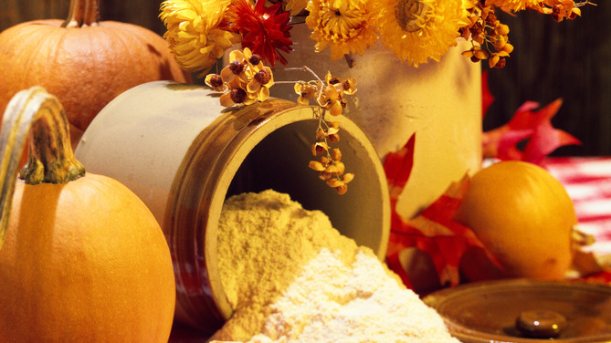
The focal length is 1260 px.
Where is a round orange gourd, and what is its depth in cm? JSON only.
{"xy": [50, 264], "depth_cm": 81.7}
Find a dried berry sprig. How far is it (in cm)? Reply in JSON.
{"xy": [324, 93], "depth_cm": 96.1}
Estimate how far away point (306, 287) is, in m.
0.956
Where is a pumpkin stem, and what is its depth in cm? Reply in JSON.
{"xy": [6, 167], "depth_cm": 73.2}
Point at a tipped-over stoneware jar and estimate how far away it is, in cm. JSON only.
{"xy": [224, 166], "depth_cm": 93.3}
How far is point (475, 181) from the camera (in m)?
1.140
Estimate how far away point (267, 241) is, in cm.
100.0
